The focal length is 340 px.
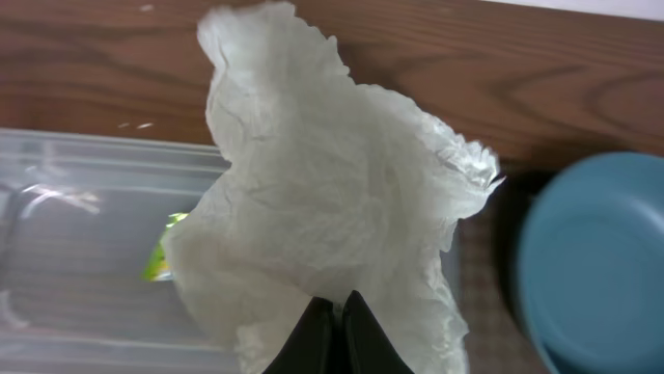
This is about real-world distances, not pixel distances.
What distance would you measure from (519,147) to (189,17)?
0.331m

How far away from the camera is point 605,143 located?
0.318m

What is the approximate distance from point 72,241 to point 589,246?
0.429m

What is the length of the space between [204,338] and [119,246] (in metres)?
0.098

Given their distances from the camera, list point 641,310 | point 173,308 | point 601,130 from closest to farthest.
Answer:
point 173,308 < point 641,310 < point 601,130

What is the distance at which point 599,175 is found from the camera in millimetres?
274

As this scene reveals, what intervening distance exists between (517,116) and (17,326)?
1.462 ft

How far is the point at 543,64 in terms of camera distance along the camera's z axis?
33.2cm

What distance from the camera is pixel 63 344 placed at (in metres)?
0.245

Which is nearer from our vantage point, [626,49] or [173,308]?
[173,308]

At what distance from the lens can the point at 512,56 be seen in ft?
1.087

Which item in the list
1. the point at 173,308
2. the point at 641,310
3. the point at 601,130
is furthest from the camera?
the point at 601,130

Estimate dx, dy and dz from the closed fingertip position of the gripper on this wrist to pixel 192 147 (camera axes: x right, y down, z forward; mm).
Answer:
(-120, -68, 192)

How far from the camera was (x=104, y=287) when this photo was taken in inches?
10.07

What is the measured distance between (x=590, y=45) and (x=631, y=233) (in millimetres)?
192

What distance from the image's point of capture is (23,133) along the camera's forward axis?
280 millimetres

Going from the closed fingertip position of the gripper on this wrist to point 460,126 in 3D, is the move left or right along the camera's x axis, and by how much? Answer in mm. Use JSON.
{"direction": "right", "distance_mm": 117}

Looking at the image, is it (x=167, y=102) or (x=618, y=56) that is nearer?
(x=167, y=102)

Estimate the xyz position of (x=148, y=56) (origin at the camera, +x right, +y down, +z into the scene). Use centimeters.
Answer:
(-16.9, -11.9, 30.4)

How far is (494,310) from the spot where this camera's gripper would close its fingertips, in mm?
233

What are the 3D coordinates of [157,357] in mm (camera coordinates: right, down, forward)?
(-132, 126, 248)

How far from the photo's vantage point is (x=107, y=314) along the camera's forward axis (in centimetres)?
25.1

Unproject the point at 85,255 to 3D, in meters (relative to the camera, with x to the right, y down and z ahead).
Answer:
(-0.194, 0.052, 0.260)

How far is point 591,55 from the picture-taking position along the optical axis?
33.9cm

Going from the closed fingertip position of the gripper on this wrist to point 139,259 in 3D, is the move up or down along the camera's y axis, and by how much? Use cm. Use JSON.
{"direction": "down", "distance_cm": 2.2}

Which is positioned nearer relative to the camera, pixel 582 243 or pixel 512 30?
pixel 582 243

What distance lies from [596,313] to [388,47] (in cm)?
29.5
